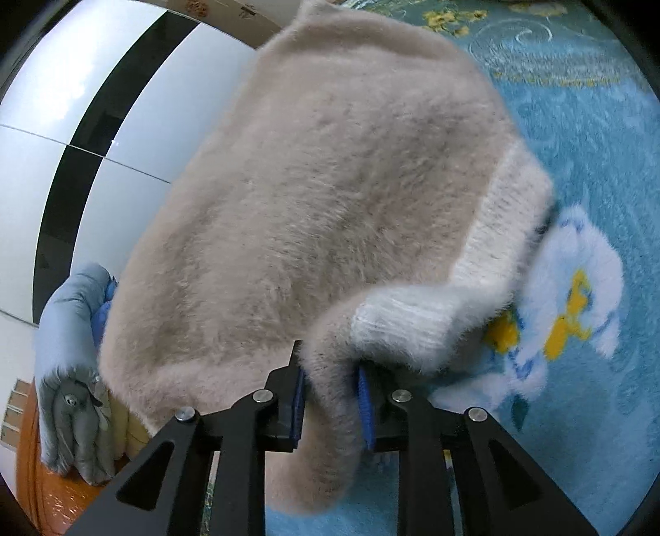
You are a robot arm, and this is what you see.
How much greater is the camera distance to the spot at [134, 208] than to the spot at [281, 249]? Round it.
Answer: 89 cm.
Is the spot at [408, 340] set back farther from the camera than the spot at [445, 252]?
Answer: No.
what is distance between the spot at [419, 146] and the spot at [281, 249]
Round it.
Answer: 9 cm.
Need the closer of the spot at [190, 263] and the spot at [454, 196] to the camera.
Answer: The spot at [454, 196].
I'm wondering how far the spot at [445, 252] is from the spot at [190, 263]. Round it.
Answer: 15 cm.
